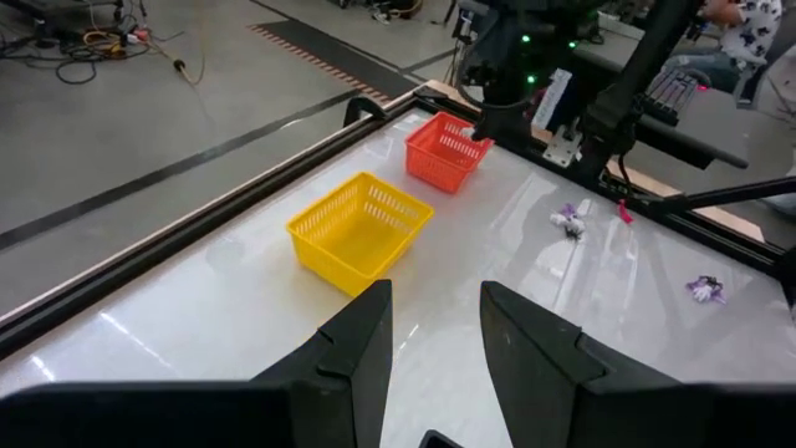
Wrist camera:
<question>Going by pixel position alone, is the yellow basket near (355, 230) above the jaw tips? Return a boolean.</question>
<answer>true</answer>
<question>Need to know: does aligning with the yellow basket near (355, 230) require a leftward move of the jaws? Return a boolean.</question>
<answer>true</answer>
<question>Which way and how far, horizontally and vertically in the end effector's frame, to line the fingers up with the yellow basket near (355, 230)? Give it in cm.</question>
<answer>7.1 cm to the left and 12.5 cm down</answer>
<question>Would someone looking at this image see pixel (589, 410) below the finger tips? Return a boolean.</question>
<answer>true</answer>
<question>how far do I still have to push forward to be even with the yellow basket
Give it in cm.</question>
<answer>38.9 cm</answer>
